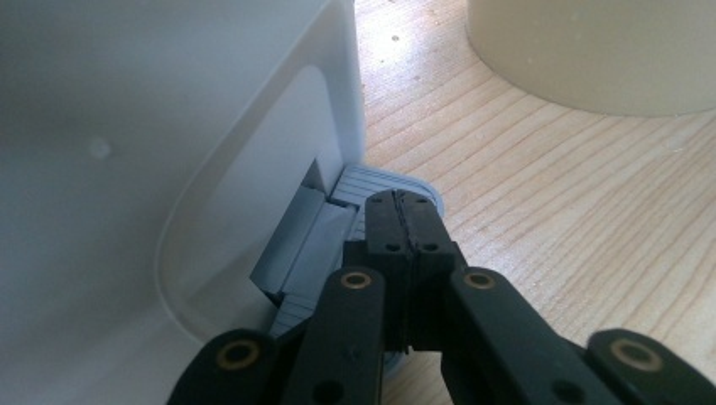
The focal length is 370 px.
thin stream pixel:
thin stream not found
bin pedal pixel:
(372, 183)
